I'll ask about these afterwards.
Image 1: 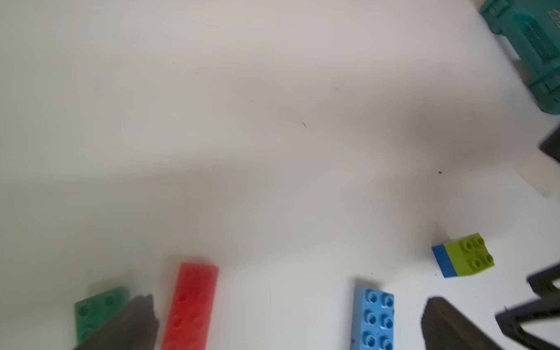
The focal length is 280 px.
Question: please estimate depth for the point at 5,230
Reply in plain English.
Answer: Roughly 23.7 centimetres from the viewpoint.

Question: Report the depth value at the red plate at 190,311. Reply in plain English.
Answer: Looks like 22.5 centimetres.

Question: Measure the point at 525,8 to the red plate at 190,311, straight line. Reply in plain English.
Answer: It's about 66.1 centimetres.

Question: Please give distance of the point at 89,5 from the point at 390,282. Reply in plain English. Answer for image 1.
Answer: Estimated: 45.8 centimetres.

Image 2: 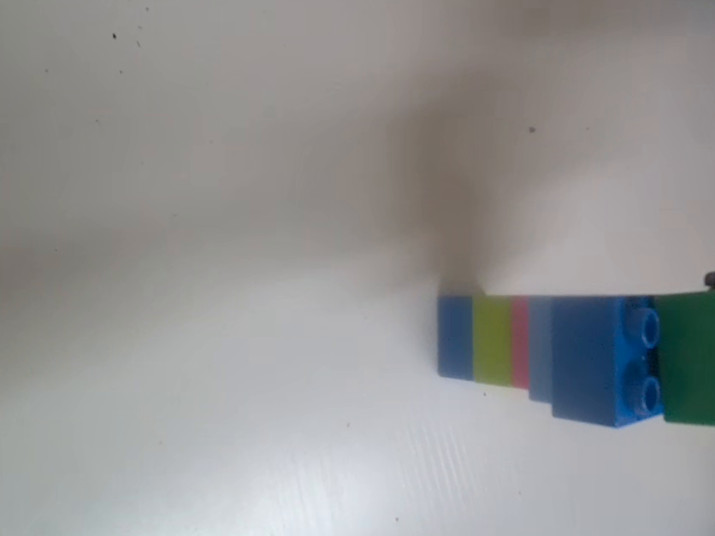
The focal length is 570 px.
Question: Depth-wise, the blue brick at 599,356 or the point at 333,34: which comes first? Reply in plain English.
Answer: The blue brick at 599,356.

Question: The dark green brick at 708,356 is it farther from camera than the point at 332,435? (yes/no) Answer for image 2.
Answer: No

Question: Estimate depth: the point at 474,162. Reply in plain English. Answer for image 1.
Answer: Roughly 36.5 centimetres.

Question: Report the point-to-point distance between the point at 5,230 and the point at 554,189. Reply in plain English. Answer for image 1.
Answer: Best guess: 39.8 centimetres.

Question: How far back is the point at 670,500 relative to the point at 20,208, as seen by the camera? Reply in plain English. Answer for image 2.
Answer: About 20.5 centimetres further away.

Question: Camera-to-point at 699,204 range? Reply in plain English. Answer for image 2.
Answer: It's roughly 38.4 centimetres from the lens.

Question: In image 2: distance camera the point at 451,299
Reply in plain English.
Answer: Estimated at 23.1 centimetres.

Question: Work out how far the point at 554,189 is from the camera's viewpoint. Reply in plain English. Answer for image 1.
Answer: 16.1 centimetres from the camera.

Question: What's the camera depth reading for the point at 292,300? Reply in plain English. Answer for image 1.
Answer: 26.1 centimetres, roughly.

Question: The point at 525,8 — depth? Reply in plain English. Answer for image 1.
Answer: It's about 44.8 centimetres away.

